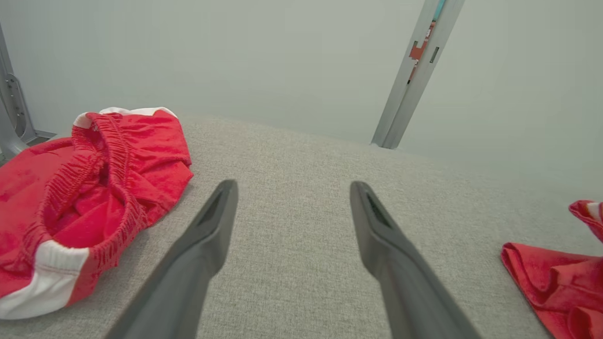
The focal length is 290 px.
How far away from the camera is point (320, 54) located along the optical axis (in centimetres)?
65.7

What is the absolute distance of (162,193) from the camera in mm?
230

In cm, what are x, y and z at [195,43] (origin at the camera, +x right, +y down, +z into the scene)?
(-24.6, -29.2, 64.5)

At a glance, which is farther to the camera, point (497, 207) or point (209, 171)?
point (497, 207)

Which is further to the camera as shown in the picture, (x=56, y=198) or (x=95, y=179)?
(x=95, y=179)

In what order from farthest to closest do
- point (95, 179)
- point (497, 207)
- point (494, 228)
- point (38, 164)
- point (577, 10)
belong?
point (577, 10), point (497, 207), point (494, 228), point (38, 164), point (95, 179)

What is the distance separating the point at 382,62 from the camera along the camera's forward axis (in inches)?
26.25

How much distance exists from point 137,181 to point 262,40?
519mm

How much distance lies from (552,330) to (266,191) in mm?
257

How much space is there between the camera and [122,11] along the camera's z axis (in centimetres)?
60.8

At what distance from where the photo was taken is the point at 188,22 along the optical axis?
0.622m

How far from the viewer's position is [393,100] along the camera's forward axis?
714 mm

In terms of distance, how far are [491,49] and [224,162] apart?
66.2 cm

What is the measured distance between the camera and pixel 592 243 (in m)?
0.337

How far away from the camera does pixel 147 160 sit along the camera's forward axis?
24.2cm

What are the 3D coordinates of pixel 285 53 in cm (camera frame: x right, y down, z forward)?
(-3.6, -26.7, 65.6)

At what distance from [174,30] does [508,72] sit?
30.50 inches

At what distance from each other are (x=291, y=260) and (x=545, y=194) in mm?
427

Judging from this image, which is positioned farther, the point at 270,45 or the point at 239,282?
the point at 270,45

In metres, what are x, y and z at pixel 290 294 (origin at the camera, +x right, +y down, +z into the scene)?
(-0.008, 0.089, 0.199)

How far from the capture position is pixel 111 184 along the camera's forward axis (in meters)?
0.201

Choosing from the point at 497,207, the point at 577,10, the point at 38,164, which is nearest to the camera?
the point at 38,164

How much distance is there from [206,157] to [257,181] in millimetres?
70
